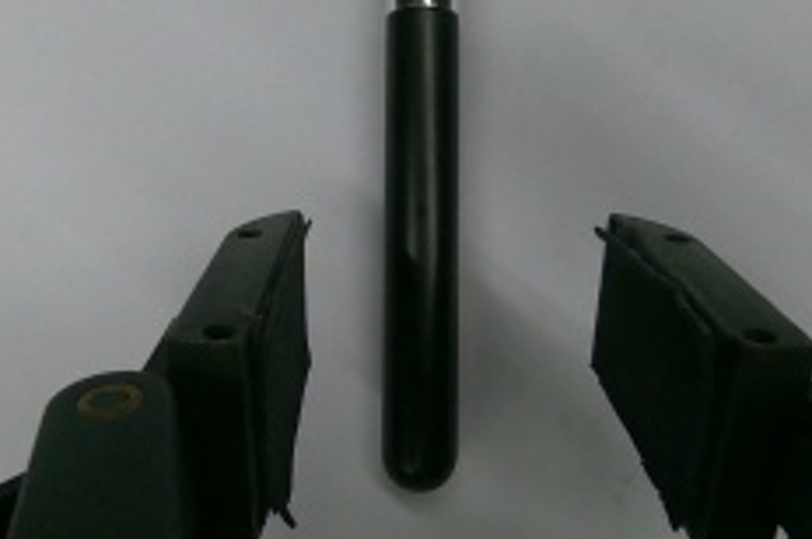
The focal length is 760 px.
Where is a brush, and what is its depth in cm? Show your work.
Location: (421, 229)
Edges: (388, 157), (458, 157)
Apparent span = 458 - 388 = 70 px
Physical span ≈ 1.1 cm
Depth = focal length · physical span / apparent span = 760 · 1.1 / 70 = 11.9 cm
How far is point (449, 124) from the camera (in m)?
0.119
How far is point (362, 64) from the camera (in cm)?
12.9
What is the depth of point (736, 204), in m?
0.128
